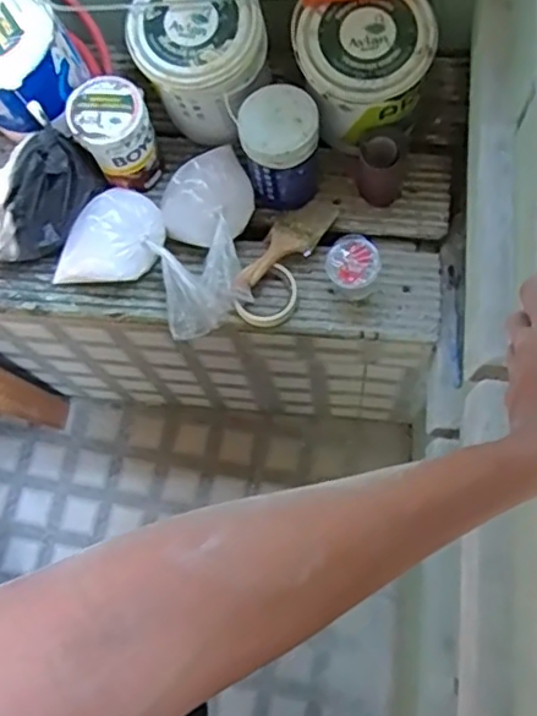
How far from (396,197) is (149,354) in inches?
19.41

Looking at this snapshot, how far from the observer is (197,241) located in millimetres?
1052

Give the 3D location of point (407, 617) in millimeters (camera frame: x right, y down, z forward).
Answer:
(279, 519, 1403)

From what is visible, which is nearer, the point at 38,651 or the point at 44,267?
the point at 38,651

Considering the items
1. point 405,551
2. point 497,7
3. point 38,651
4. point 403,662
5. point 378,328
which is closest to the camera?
point 38,651

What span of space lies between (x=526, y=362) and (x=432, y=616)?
0.62 metres

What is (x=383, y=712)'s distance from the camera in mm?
1363

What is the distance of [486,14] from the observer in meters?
0.88

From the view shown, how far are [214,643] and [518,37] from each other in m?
0.77

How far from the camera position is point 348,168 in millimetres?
1114

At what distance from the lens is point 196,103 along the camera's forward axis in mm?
1021

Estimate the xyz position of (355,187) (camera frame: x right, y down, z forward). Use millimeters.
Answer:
(137, -267, 1110)

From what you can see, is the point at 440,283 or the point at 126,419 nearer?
the point at 440,283

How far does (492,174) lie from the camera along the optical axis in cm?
80.2

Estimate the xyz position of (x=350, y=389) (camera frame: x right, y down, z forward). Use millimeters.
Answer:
(157, 61, 1352)

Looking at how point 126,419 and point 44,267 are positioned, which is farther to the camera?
point 126,419

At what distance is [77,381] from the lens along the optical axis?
1502mm

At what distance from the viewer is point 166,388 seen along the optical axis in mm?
1451

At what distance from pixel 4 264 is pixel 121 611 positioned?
891 millimetres

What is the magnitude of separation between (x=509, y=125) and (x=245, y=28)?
38.9 cm

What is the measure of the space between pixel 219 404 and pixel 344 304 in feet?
1.74

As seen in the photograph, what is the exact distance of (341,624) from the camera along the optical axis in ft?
4.87

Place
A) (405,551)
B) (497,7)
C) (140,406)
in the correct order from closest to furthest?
(405,551) → (497,7) → (140,406)
